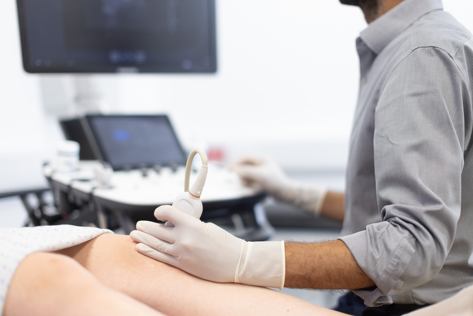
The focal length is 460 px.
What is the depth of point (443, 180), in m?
0.665
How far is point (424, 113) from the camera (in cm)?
67.2
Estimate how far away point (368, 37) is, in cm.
84.3
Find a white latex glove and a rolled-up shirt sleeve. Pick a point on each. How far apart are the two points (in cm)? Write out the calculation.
White latex glove: at (210, 250), depth ≈ 67.5 cm
Rolled-up shirt sleeve: at (414, 176), depth ≈ 65.9 cm
Difference across the image ≈ 31.0 cm
Depth difference = 67.5 - 65.9 = 1.6 cm
Straight-line distance = √(difference across the image² + depth difference²) = √(31.0² + 1.6²) = 31.0 cm
